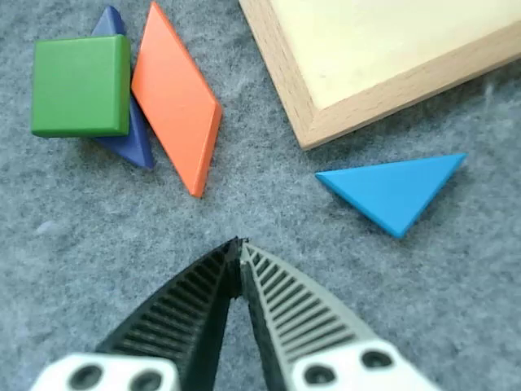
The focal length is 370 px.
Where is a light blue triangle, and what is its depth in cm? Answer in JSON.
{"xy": [395, 190], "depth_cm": 11.2}
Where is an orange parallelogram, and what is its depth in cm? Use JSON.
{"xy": [175, 98], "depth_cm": 12.9}
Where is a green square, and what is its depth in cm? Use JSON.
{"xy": [80, 85], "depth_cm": 12.8}
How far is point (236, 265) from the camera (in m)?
0.12
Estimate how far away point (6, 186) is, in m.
0.15
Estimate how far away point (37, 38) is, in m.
0.15
